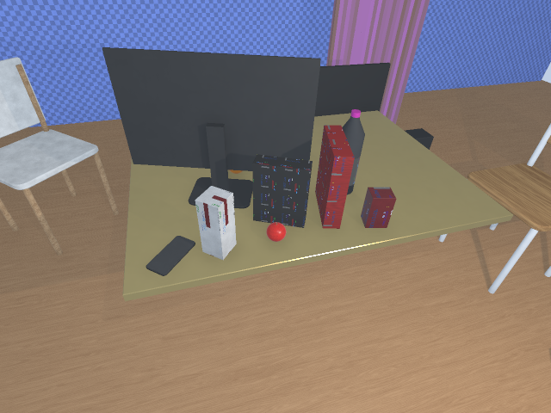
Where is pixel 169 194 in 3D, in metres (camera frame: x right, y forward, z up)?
(-0.390, 1.227, 0.046)

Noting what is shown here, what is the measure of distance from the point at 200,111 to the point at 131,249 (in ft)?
1.550

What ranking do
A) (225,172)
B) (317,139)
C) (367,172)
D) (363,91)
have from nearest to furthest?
(225,172) → (367,172) → (317,139) → (363,91)

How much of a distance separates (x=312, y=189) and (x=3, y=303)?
59.58 inches

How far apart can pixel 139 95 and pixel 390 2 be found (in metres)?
2.055

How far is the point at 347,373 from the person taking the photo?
52.97 inches

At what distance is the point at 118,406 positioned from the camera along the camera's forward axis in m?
1.226

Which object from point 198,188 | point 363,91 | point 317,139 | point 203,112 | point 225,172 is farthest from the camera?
point 363,91

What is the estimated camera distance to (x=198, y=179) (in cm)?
128.9

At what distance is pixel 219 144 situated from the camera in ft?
3.542

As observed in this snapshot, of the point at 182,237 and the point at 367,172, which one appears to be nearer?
the point at 182,237

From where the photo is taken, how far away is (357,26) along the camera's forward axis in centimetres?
233.6

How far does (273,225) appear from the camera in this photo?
40.43 inches

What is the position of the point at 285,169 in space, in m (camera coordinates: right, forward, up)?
(0.029, 0.979, 0.107)

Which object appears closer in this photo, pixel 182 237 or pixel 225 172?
pixel 182 237

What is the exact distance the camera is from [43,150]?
5.691 ft

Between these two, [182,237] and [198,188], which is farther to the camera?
[198,188]

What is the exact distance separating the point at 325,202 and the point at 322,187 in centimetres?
7.1

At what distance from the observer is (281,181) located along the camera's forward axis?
1006 millimetres

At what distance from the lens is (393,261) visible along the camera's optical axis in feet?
6.005

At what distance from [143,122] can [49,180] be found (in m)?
1.681

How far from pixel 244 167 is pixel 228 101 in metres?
0.235

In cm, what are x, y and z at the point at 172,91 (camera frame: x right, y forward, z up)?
(-31.0, 100.8, 34.6)
